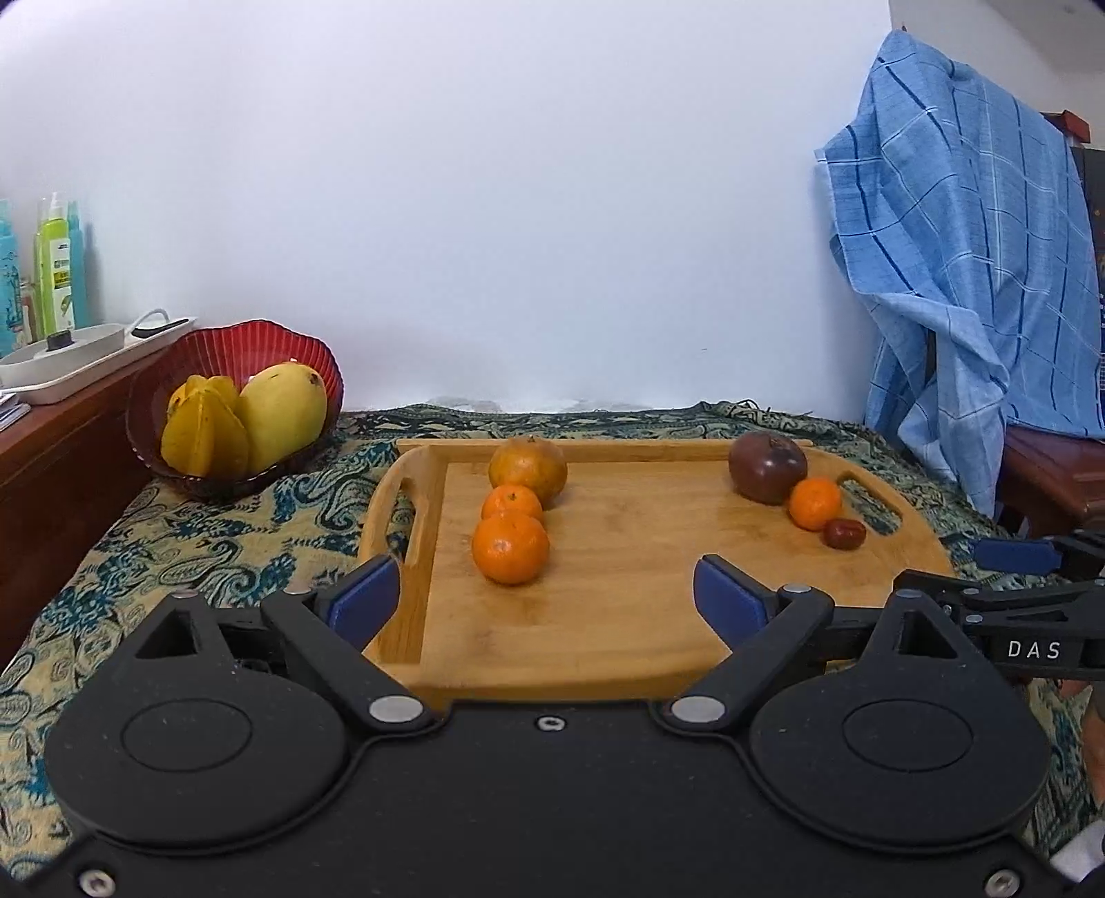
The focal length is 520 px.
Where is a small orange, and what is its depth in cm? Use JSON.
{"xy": [512, 503], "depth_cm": 30.5}
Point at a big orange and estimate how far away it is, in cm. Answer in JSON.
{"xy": [510, 548], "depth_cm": 26.3}
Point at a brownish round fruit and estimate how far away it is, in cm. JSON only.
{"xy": [529, 468], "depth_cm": 33.2}
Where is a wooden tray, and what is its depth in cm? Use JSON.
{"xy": [622, 622], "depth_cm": 25.1}
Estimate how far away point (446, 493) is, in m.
0.367
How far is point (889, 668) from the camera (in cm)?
6.0
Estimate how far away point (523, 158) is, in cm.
56.1
